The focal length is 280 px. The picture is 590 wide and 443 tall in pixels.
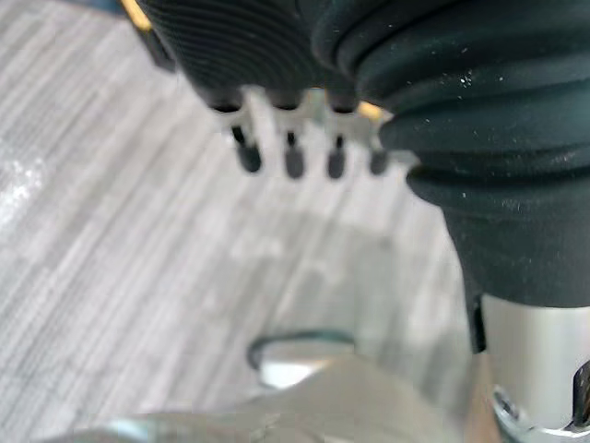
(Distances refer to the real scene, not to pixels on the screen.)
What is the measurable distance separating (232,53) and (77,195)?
1.956 ft

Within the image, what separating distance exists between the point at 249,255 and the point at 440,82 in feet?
1.593

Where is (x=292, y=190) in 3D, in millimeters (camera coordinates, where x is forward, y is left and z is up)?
(552, 21, 80)

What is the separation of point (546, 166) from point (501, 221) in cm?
1.6

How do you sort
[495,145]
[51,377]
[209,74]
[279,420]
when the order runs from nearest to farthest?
[495,145] → [209,74] → [279,420] → [51,377]

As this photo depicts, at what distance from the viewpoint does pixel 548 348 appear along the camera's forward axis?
8.9 cm

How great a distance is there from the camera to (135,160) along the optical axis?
542 millimetres

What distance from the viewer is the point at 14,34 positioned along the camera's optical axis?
591 millimetres

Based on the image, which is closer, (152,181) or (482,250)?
(482,250)

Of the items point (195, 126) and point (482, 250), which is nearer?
point (482, 250)

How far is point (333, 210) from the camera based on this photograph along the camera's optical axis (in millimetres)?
549

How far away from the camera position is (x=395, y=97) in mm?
65

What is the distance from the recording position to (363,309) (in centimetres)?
51.3

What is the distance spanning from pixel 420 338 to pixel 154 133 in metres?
0.647

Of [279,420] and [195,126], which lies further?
[195,126]

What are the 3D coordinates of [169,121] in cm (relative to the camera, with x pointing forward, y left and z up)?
(56.4, 27.2, 22.2)

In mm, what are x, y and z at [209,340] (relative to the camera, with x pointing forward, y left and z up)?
(482, 162, -188)

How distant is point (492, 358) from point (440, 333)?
1.538 ft

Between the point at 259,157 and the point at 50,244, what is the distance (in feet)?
1.806

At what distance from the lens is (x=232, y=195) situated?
1.774 feet

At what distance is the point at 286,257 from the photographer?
1.715 ft

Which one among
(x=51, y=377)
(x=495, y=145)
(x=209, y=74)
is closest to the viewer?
(x=495, y=145)

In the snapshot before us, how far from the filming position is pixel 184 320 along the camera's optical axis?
1.594 ft
